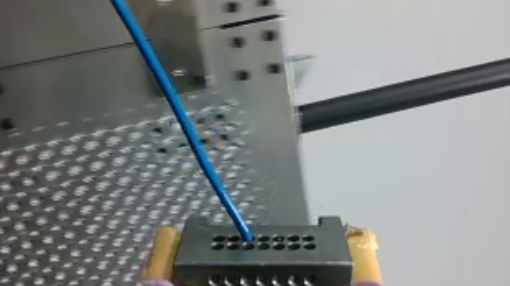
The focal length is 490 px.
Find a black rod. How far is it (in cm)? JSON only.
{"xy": [394, 99], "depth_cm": 52.3}
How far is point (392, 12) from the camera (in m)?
0.549
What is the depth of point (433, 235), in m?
0.640
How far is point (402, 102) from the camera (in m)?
0.524
